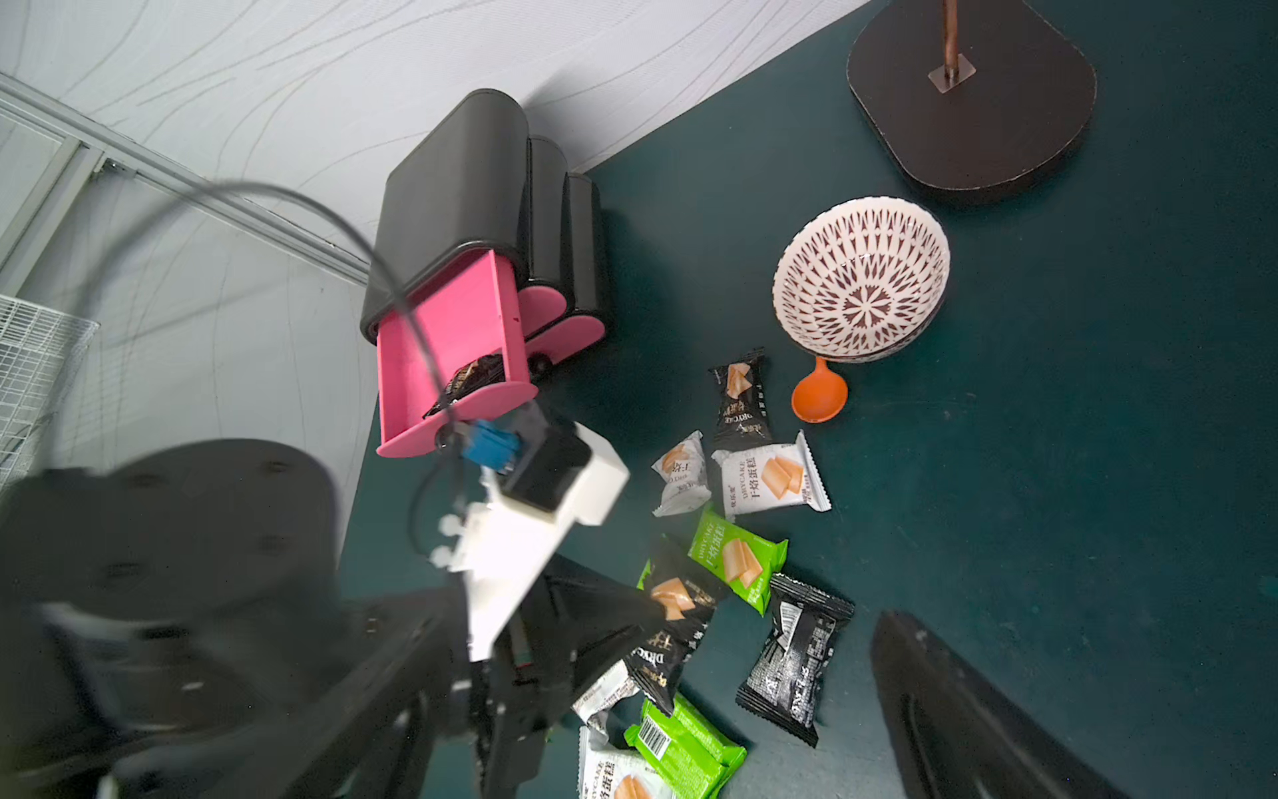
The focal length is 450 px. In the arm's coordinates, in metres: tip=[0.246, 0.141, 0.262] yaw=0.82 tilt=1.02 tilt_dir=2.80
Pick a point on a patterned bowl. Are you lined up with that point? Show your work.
Patterned bowl: at (862, 270)
Where the gripper would land if it went straight down: (865, 628)
Gap right in the image: about 0.043 m
Gap up in the image: about 0.232 m
Image right, in the arm's axes = (cos(yaw), sin(yaw)) = (cos(0.82), sin(0.82)) = (0.682, 0.731)
Image up, in the arm's axes = (-sin(yaw), cos(yaw)) = (-0.731, 0.682)
Move = gap right * image right + gap up * image up = 0.043 * (0.682, 0.731) + 0.232 * (-0.731, 0.682) = (-0.140, 0.190) m
New position = tip + move = (0.246, 0.141) + (-0.140, 0.190) = (0.106, 0.331) m
Distance to move = sqrt((-0.140)^2 + 0.190^2) = 0.236 m
Lined up (within 0.02 m)? 0.236 >= 0.02, so no
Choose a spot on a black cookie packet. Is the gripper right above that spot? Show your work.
Black cookie packet: at (779, 692)
Where the gripper would land if it went straight down: (865, 628)
Gap right in the image: about -0.059 m
Gap up in the image: about -0.037 m
Image right, in the arm's axes = (cos(yaw), sin(yaw)) = (cos(0.82), sin(0.82)) = (0.682, 0.731)
Image up, in the arm's axes = (-sin(yaw), cos(yaw)) = (-0.731, 0.682)
Move = gap right * image right + gap up * image up = -0.059 * (0.682, 0.731) + (-0.037) * (-0.731, 0.682) = (-0.013, -0.068) m
New position = tip + move = (0.246, 0.141) + (-0.013, -0.068) = (0.233, 0.073) m
Distance to move = sqrt((-0.013)^2 + (-0.068)^2) = 0.069 m
Lined up (within 0.02 m)? 0.069 >= 0.02, so no
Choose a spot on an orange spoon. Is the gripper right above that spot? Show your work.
Orange spoon: at (819, 397)
Where the gripper would land if it went straight down: (865, 628)
Gap right in the image: about -0.006 m
Gap up in the image: about 0.150 m
Image right, in the arm's axes = (cos(yaw), sin(yaw)) = (cos(0.82), sin(0.82)) = (0.682, 0.731)
Image up, in the arm's axes = (-sin(yaw), cos(yaw)) = (-0.731, 0.682)
Move = gap right * image right + gap up * image up = -0.006 * (0.682, 0.731) + 0.150 * (-0.731, 0.682) = (-0.114, 0.098) m
New position = tip + move = (0.246, 0.141) + (-0.114, 0.098) = (0.132, 0.239) m
Distance to move = sqrt((-0.114)^2 + 0.098^2) = 0.150 m
Lined up (within 0.02 m)? 0.150 >= 0.02, so no
